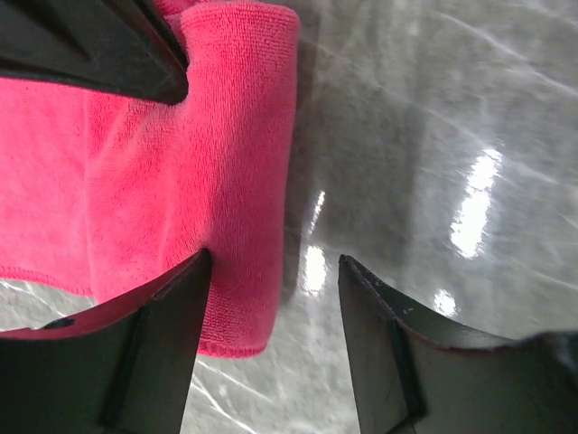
Depth to the spot at (402, 88), please. [centimetres] Roughly is fine. -> 14 centimetres.
What's the distance between the spot at (463, 353) and the spot at (402, 88) in centimetres? Roughly is fine. -> 12 centimetres.
Tell me whether the spot at (238, 61) is closer to the camera than the spot at (463, 353). -> No.
Between the spot at (464, 253) and the spot at (247, 365), which is further from where the shot was taken? -> The spot at (247, 365).
The spot at (244, 111) is how far from the camera in centimetres? Roughly is fine. -> 13 centimetres.
how far between the spot at (244, 111) and the spot at (247, 365)
[centimetres] Roughly is fine. -> 14 centimetres.
